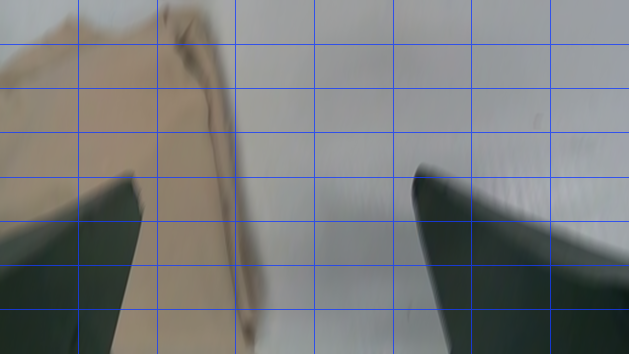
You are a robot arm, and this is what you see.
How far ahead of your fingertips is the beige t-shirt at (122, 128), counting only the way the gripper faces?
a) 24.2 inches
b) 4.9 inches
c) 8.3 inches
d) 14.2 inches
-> b) 4.9 inches
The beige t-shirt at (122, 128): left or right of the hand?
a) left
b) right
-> a) left
